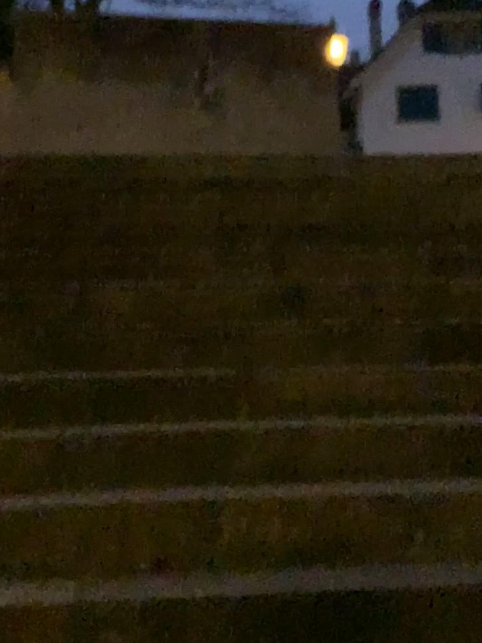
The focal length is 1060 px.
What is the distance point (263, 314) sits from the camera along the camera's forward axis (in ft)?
14.0

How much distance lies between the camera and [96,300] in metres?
4.32

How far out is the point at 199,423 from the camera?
3499mm

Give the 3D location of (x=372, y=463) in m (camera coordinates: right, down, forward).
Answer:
(0.40, 0.42, 3.30)

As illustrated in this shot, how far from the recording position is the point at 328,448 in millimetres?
3376

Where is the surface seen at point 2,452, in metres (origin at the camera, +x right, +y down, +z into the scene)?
(-0.73, 0.40, 3.28)

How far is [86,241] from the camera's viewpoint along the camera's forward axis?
16.1 ft

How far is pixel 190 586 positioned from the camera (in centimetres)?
271

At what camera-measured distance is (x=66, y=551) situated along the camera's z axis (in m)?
2.88

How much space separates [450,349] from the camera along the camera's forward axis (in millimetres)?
3922

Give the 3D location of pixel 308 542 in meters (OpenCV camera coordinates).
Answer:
(0.18, 0.59, 2.94)

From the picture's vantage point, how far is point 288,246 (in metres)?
4.91
